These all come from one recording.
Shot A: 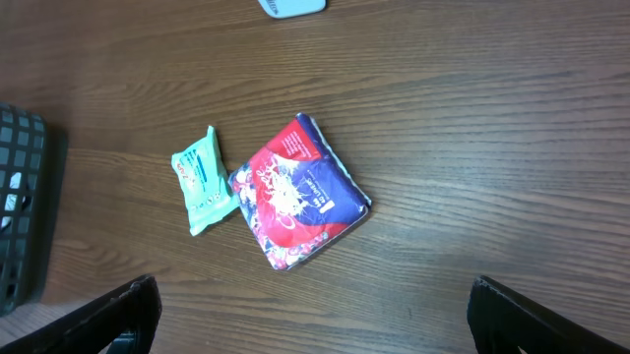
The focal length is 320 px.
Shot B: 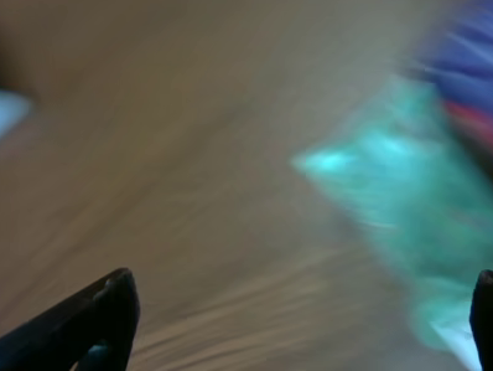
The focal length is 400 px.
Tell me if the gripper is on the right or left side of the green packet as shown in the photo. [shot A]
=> Right
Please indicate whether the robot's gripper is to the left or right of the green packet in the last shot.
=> Left
